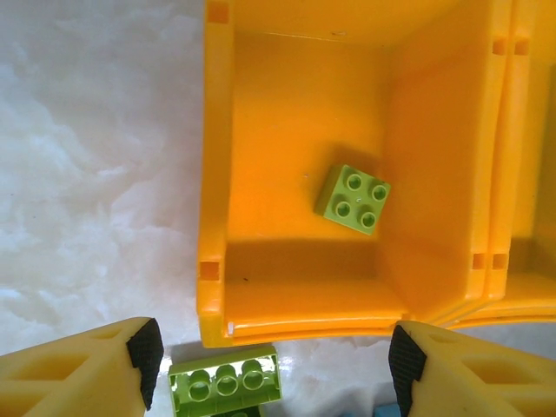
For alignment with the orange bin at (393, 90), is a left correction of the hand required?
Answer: No.
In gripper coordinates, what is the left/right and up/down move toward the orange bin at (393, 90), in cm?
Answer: right 7.0, up 4.8
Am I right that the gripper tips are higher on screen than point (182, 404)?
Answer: Yes.
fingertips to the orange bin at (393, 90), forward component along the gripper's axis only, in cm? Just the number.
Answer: 14.5
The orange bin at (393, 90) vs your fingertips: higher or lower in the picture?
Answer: Higher.
